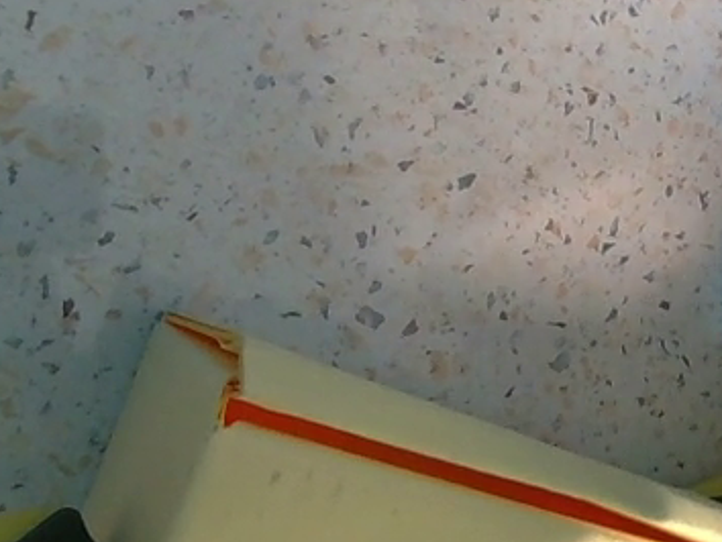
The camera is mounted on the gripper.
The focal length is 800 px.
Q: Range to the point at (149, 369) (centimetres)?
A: 10.9 centimeters
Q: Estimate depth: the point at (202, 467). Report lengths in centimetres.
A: 8.0 centimeters
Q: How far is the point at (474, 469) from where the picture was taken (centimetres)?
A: 9.3 centimeters
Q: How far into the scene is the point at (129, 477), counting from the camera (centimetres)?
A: 9.9 centimeters
